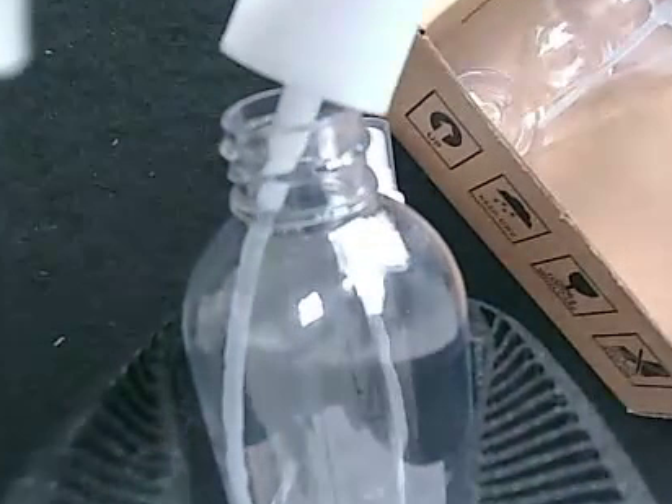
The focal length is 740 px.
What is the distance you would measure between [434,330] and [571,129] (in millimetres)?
193

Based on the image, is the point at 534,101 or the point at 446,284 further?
the point at 534,101

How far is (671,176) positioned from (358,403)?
22.9 cm

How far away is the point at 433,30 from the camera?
0.219 meters

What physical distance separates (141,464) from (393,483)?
0.121 ft

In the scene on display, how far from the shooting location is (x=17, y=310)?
21.5cm

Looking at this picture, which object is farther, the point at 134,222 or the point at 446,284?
the point at 134,222

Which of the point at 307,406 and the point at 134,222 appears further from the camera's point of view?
the point at 134,222

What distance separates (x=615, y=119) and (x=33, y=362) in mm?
222

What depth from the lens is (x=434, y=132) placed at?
23.4cm

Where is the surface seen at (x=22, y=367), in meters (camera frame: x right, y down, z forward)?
(-0.088, 0.032, 0.213)

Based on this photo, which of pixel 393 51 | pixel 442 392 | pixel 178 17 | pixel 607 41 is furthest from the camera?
pixel 178 17

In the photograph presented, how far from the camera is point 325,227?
0.330 ft

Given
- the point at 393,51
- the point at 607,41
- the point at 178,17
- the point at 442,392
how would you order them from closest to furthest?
the point at 393,51 < the point at 442,392 < the point at 607,41 < the point at 178,17

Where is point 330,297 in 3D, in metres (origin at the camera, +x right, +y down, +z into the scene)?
(-0.001, 0.006, 0.102)

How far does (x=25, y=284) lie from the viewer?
21.7 centimetres

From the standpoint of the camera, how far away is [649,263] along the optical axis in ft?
0.909

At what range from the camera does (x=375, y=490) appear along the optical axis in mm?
110

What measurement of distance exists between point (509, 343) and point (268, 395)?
38mm

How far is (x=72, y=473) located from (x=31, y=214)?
0.480ft

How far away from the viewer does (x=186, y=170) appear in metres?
0.236

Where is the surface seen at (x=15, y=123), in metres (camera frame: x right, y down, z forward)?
(-0.095, -0.038, 0.224)

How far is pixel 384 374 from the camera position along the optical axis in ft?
0.345
